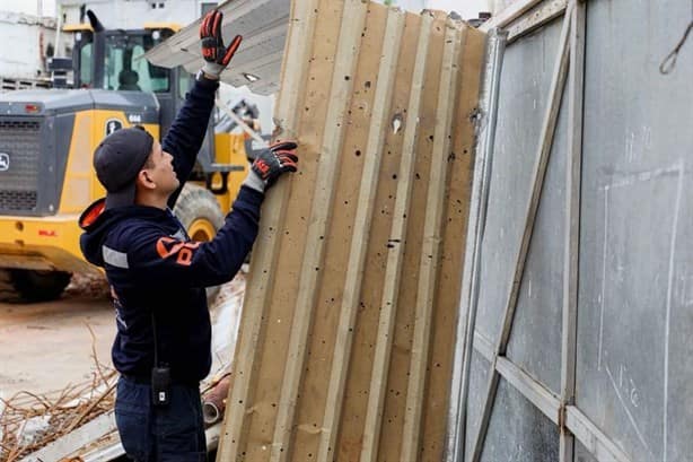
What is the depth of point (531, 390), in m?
2.781
